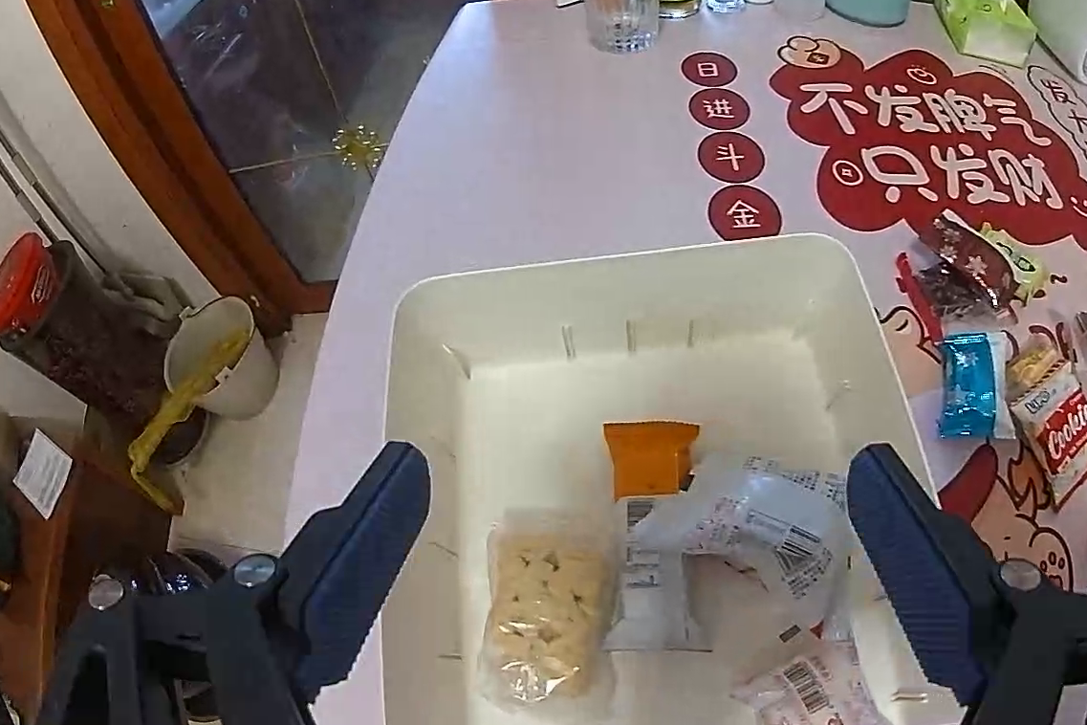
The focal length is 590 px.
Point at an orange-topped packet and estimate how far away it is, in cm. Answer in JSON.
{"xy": [653, 454], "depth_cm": 30.2}
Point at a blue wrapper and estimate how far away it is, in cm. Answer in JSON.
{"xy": [971, 355], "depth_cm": 32.2}
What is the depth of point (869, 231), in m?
0.411
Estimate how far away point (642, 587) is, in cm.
25.9
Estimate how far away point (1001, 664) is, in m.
0.051
